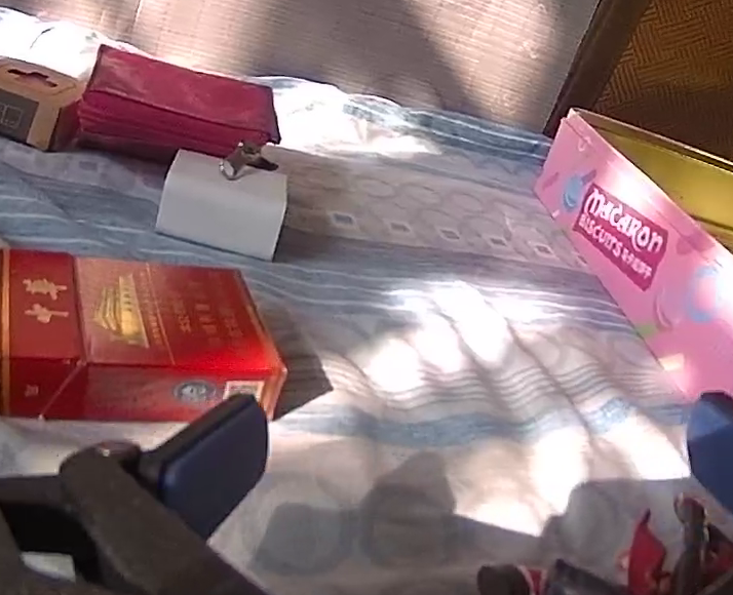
<question>Find the real distance, not the image one, between point (298,42) and point (264,212).</question>
<answer>263mm</answer>
<question>What's the spatial distance between point (201,258) and point (346,419)?</question>
<answer>102mm</answer>
<question>Is point (298,42) at a shallower depth than point (201,258)? Answer yes or no.</question>
<answer>no</answer>
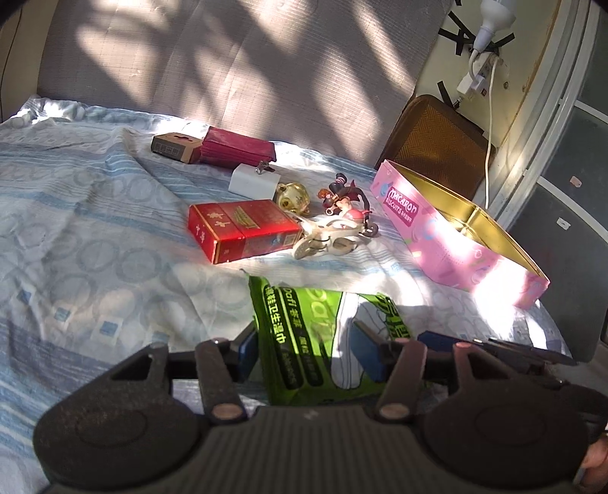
<question>Find the real distance, not the image one, between point (485,282) and point (437,198).</question>
<answer>316mm</answer>
<question>What's the spatial distance between point (397,143) and point (243,302)?</question>
<answer>535mm</answer>
<question>Is point (243,302) at a shallower depth than point (395,132)? Answer yes or no.</question>
<answer>yes</answer>
